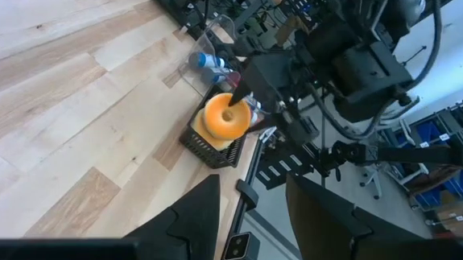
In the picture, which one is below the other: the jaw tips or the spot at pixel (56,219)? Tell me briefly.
The spot at pixel (56,219) appears below the jaw tips in the picture.
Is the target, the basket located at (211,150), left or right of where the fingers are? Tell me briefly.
The basket located at (211,150) lies to the gripper's left.
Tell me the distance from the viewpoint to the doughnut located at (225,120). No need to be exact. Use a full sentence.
Seen from the camera, the doughnut located at (225,120) lies at a depth of 43 cm.
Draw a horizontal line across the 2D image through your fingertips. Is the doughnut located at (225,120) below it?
No.
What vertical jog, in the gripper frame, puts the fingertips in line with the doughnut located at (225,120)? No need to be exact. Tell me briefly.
Move 6 cm down.
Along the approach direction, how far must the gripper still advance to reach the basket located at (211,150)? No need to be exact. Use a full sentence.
The approach depth from the fingertips to the basket located at (211,150) is about 31 cm.
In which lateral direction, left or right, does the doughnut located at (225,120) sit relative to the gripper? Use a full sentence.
With the gripper as reference, the doughnut located at (225,120) sits to the left.
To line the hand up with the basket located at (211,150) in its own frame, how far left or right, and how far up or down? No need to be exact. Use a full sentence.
It's 5 cm left and 11 cm down in the gripper's frame.
